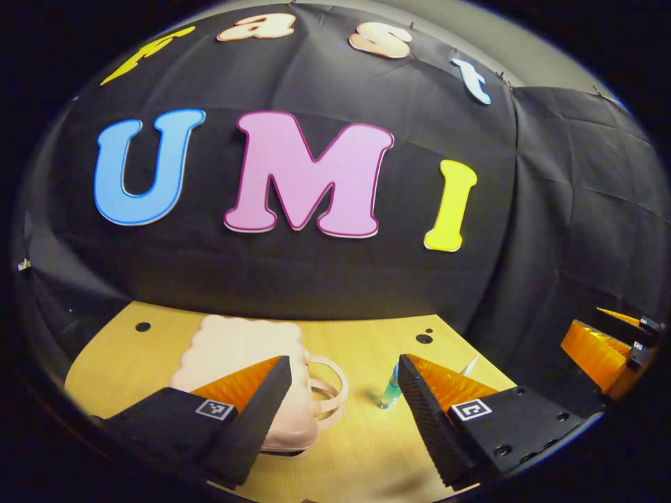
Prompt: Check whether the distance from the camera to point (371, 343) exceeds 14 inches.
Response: yes

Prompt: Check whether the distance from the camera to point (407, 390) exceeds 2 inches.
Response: yes

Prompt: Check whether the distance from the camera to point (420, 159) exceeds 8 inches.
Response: yes

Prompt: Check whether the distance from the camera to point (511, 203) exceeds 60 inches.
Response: no

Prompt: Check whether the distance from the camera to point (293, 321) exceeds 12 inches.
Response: yes

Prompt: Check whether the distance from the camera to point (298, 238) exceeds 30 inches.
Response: no

